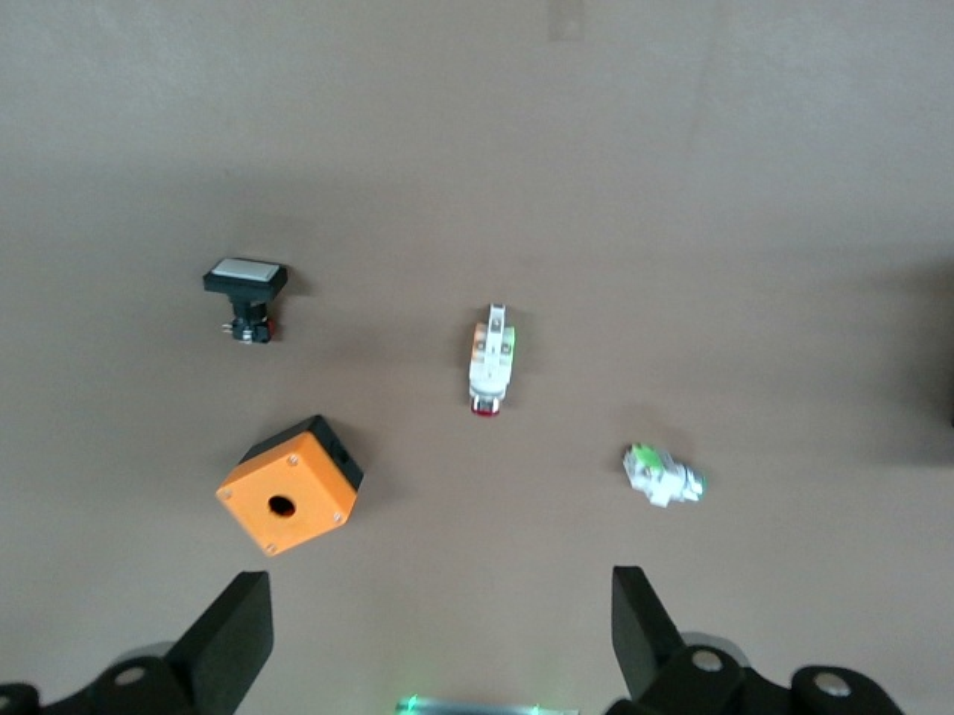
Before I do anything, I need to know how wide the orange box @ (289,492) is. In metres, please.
0.095 metres

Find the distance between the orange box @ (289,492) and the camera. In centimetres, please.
43.8 centimetres

